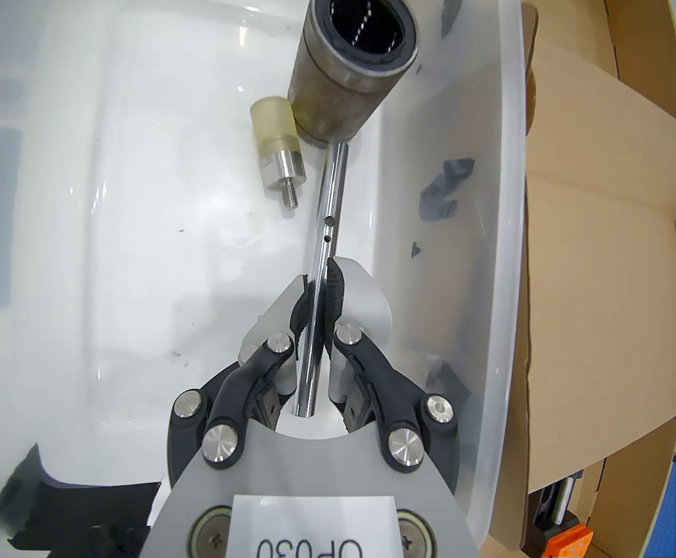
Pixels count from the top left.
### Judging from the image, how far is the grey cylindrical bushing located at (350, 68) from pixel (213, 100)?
9.8 cm

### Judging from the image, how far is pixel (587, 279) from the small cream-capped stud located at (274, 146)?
23.8 cm

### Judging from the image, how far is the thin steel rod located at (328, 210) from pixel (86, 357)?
15.9 cm

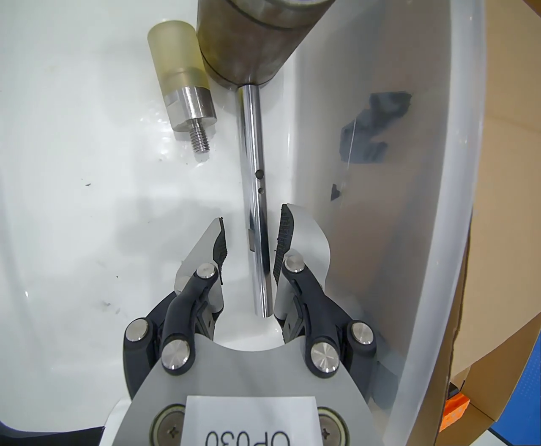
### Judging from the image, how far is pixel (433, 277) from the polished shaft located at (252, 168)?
9.9 cm

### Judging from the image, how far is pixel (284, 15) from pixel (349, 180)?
6.9 cm

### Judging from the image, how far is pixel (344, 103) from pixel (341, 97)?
0.5 cm

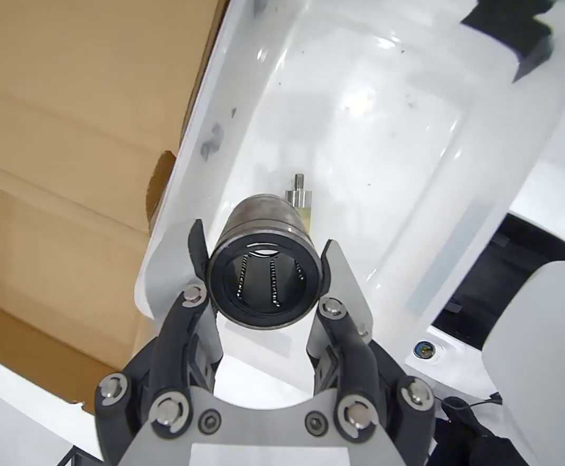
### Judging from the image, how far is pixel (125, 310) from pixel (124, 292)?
2.5 cm

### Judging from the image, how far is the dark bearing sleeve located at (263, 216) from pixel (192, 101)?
9.4 cm

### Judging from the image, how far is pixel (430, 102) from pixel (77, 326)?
47.6 cm

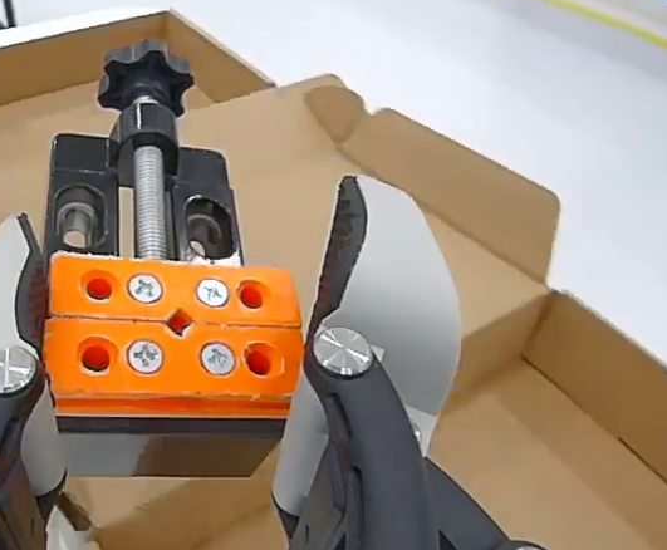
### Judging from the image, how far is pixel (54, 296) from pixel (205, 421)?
3.6 cm

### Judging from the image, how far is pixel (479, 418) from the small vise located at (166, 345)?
33.1 cm

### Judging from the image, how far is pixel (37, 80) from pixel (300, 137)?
31.8 cm

